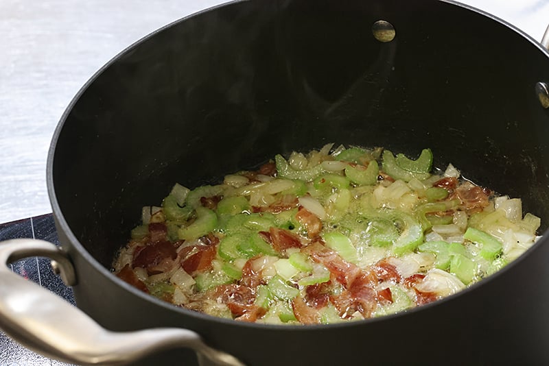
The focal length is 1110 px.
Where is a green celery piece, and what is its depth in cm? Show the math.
Position in the image: (295, 173)
Edge pixels: (276, 166), (319, 175)
Size in the image = √((319 − 276)² + (175 − 166)²) = 44 px
Real size ≈ 2.5 cm
Distance from the camera = focal length × real size / size in the image = 1110 × 2.5 / 44 = 63.1 cm
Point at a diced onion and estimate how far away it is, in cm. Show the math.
Position in the image: (440, 283)
Edge pixels: (417, 284), (464, 285)
Size in the image = √((464 − 417)² + (285 − 284)²) = 47 px
Real size ≈ 2.3 cm
Distance from the camera = focal length × real size / size in the image = 1110 × 2.3 / 47 = 54.3 cm
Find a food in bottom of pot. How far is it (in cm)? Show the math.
Position in the image: (322, 237)
Edge pixels: (117, 258), (539, 220)
Size in the image = √((539 − 117)² + (258 − 220)²) = 424 px
Real size ≈ 22.4 cm
Distance from the camera = focal length × real size / size in the image = 1110 × 22.4 / 424 = 58.6 cm
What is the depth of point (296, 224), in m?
0.599
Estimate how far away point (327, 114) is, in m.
0.645
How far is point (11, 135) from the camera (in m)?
0.730
